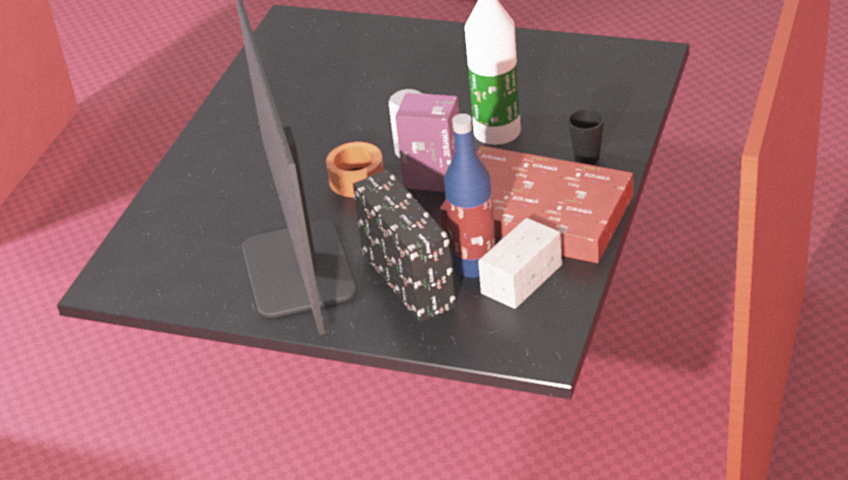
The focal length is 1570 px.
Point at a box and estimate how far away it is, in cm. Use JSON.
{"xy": [520, 262], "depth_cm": 256.9}
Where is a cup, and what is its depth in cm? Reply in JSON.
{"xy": [586, 135], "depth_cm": 282.1}
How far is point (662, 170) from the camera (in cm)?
384.0
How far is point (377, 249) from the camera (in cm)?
264.8
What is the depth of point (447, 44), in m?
3.23
